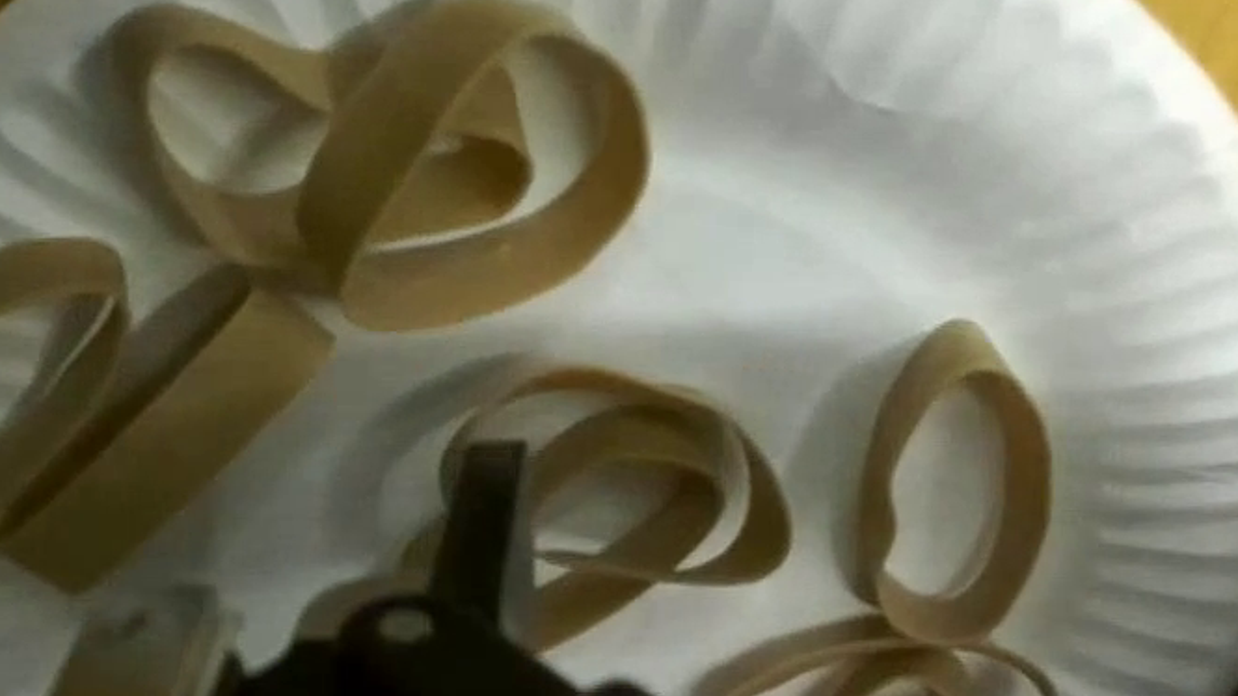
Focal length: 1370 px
What gripper opening do I need for the tan strip @ <941, 618>? Reply in plain English.
Just about 30 millimeters.
Can you see whether the tan strip @ <941, 618> or the round white ribbed paper plate @ <957, 153> is farther from the camera? Reply in plain English.
It's the tan strip.
Next, the distance between the round white ribbed paper plate @ <957, 153> and the tan strip @ <941, 618>. Reply in plain English.
About 82 millimeters, straight-line.
